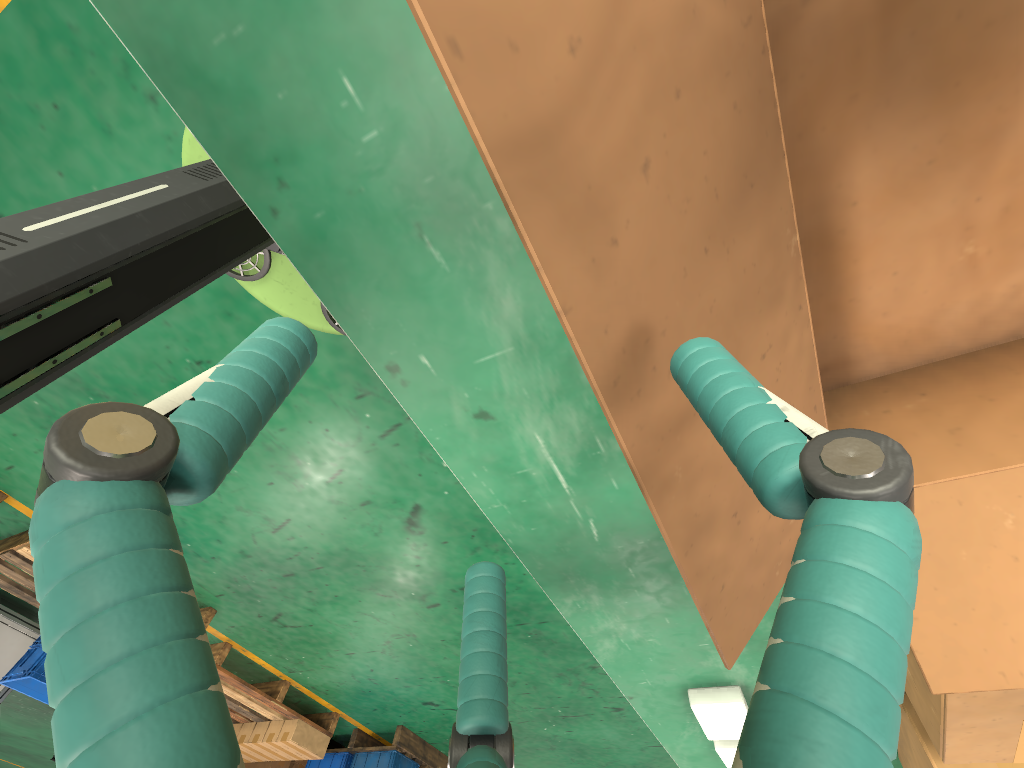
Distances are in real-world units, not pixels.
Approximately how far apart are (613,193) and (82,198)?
2.297 feet

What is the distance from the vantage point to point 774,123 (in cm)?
16.1

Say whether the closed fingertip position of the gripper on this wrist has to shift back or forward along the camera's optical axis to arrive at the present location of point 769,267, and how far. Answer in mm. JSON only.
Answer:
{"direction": "forward", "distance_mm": 47}

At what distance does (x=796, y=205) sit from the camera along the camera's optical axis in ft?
0.858

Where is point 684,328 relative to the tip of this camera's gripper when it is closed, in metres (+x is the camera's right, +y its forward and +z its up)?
(0.063, 0.024, 0.034)

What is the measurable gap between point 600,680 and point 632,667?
213.1cm

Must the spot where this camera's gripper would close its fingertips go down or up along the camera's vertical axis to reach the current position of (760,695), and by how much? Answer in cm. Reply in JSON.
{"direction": "down", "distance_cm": 2.2}

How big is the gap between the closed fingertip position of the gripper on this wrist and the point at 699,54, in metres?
0.127

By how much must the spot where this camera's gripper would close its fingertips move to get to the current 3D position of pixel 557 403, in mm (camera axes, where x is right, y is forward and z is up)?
(42, 242, 0)

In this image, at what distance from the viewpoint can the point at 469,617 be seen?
140 mm

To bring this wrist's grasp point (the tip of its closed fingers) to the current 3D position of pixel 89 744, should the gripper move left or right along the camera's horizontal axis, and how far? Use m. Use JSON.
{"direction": "left", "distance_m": 0.035}

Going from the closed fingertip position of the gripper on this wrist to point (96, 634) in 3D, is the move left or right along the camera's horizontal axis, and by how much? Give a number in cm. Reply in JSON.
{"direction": "left", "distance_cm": 3.8}

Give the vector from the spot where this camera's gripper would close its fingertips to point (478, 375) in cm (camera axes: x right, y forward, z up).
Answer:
(-2.1, 23.4, 2.3)

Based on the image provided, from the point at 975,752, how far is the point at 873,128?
1.926 ft

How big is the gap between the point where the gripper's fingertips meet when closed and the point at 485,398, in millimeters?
248

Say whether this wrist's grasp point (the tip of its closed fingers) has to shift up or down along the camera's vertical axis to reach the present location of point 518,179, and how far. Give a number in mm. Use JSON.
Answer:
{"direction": "up", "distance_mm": 64}

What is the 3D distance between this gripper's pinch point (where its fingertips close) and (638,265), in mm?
67

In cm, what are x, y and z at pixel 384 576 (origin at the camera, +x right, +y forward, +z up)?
(-56.3, 201.1, -85.0)

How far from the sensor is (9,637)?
2.385 meters

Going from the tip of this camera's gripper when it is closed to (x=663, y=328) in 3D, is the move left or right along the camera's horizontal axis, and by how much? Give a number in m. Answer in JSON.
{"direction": "right", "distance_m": 0.054}
